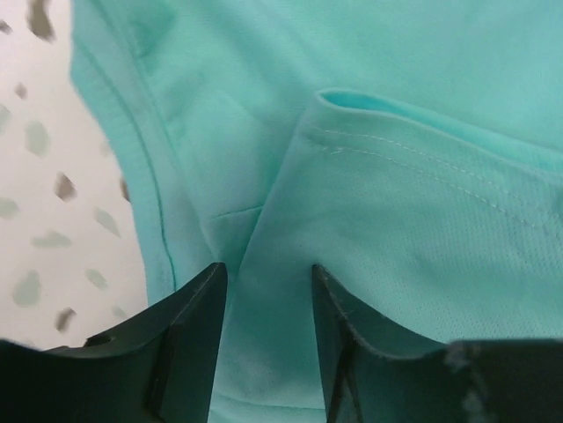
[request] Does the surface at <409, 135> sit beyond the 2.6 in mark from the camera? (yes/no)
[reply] yes
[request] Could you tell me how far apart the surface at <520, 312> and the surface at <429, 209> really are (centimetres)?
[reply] 5.9 cm
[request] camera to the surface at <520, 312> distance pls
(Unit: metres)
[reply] 0.143 m
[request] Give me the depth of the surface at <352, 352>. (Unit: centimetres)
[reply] 6.7 cm
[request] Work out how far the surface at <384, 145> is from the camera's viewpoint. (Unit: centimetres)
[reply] 14.0 cm
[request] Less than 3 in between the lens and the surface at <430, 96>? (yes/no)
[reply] no
